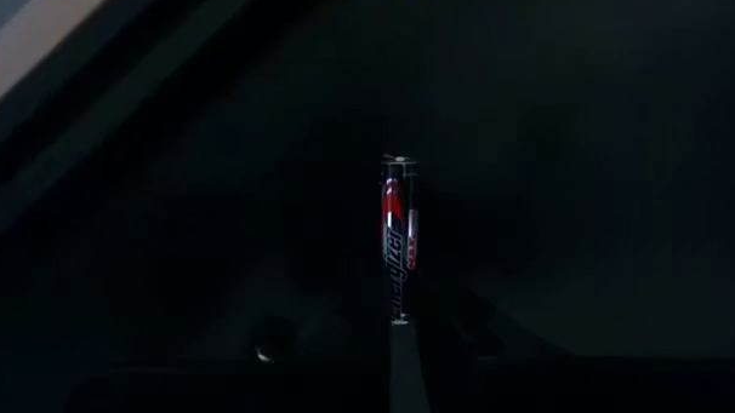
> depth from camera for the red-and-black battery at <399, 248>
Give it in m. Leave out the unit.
0.097
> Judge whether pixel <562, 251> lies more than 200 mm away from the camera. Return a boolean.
false
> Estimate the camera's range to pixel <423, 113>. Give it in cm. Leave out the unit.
8.9
